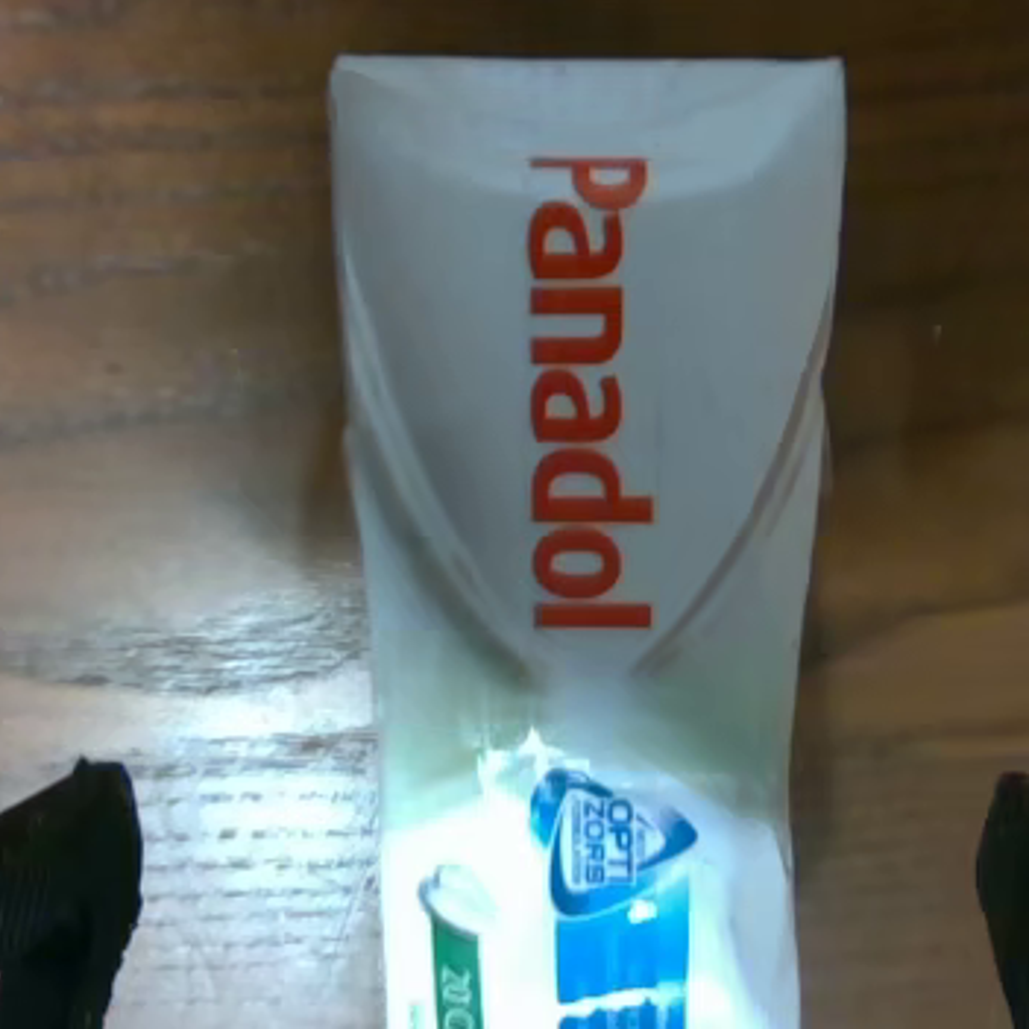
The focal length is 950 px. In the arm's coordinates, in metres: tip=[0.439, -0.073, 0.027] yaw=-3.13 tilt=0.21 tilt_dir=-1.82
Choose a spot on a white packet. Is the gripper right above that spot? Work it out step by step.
White packet: at (587, 203)
Going straight down, the gripper lands at: (553, 822)
Gap right in the picture ≈ 0.004 m
Gap up in the picture ≈ 0.062 m
Picture right, in the arm's axes = (cos(yaw), sin(yaw)) = (cos(-3.13), sin(-3.13)) = (-1.000, -0.012)
Picture up, in the arm's axes = (-sin(yaw), cos(yaw)) = (0.012, -1.000)
Move = gap right * picture right + gap up * picture up = 0.004 * (-1.000, -0.012) + 0.062 * (0.012, -1.000) = (-0.003, -0.062) m
New position = tip + move = (0.439, -0.073) + (-0.003, -0.062) = (0.436, -0.135) m
Distance to move = sqrt((-0.003)^2 + (-0.062)^2) = 0.062 m
Lined up (within 0.02 m)? 0.062 >= 0.02, so no
